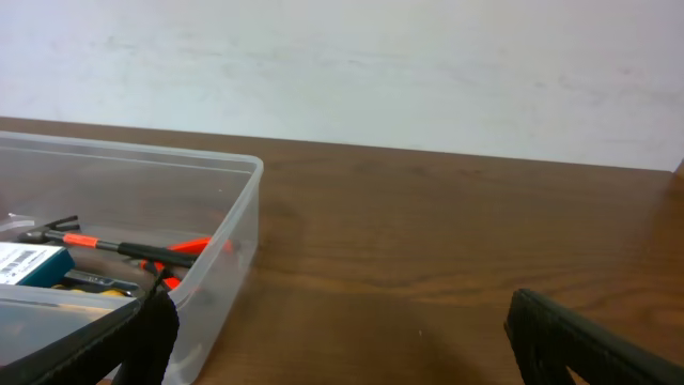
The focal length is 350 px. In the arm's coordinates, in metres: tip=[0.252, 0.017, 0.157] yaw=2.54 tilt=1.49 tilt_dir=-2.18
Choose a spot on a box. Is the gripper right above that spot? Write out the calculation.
Box: pixel (153, 196)
Going straight down, the gripper lands: below the image
Offset right in the image ≈ -0.189 m
Offset up in the image ≈ 0.240 m
Image right, in the arm's axes = (cos(yaw), sin(yaw)) = (cos(2.54), sin(2.54)) = (-0.824, 0.566)
Image up, in the arm's axes = (-sin(yaw), cos(yaw)) = (-0.566, -0.824)
Move = offset right × image right + offset up × image up = -0.189 × (-0.824, 0.566) + 0.240 × (-0.566, -0.824) = (0.020, -0.305) m
Goal = tip + move = (0.252, 0.017) + (0.020, -0.305) = (0.272, -0.288) m
Length of the move = √(0.020² + (-0.305)²) = 0.306 m
Lined up (within 0.02 m)? 0.306 ≥ 0.02, so no
